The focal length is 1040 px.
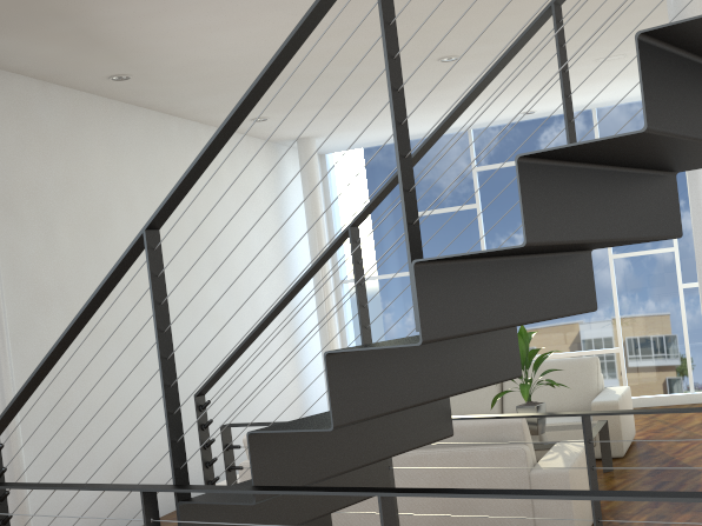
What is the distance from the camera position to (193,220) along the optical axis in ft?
22.1

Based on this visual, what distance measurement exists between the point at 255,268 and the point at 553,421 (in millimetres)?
2465

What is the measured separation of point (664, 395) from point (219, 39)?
496cm

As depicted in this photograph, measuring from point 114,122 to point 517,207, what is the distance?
385 centimetres

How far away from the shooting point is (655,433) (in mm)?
6907

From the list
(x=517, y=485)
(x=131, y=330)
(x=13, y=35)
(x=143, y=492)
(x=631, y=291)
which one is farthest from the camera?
(x=631, y=291)

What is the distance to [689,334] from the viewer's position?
8.25 meters

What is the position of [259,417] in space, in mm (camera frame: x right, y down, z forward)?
(-644, 1089, 7305)

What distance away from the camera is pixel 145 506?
247 cm

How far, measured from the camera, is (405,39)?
5.44m

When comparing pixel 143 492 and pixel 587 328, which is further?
pixel 587 328

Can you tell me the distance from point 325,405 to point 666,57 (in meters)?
6.84

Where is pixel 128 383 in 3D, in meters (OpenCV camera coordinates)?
(-1.23, 0.67, 5.74)

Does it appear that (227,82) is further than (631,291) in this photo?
No

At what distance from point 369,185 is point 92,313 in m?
6.50

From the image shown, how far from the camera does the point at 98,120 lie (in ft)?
19.0

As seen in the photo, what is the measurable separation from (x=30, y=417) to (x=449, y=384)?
2888 millimetres

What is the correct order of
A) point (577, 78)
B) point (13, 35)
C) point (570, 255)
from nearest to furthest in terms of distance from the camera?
point (570, 255)
point (13, 35)
point (577, 78)

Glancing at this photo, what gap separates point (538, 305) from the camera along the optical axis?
254cm

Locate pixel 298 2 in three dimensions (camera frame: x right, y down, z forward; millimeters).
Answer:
(-228, -1119, 4562)

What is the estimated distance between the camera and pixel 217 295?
6920 mm

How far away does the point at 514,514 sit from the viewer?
416 centimetres

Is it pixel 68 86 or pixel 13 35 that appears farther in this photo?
pixel 68 86
